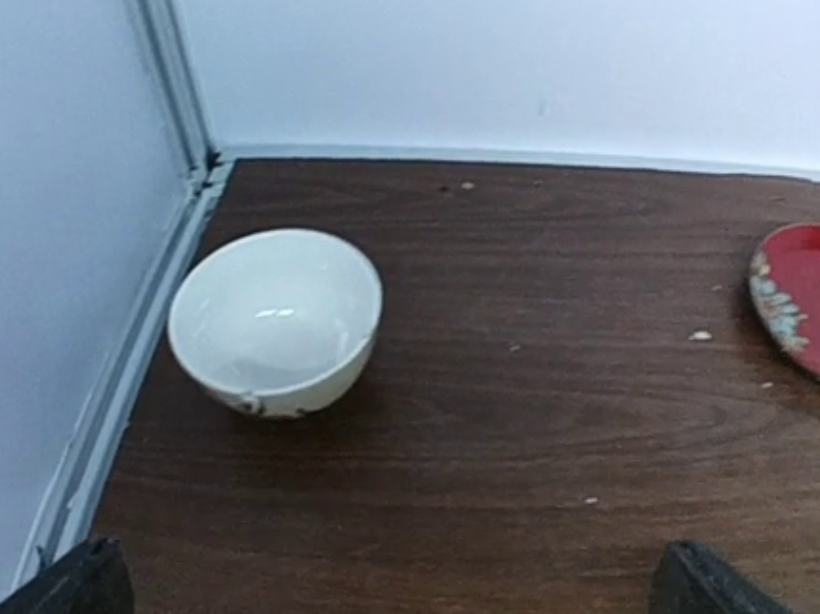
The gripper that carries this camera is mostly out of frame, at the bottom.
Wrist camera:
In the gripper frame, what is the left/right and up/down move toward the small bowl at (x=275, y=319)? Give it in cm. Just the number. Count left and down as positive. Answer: [+7, +11]
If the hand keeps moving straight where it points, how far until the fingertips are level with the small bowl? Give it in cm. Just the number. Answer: 27
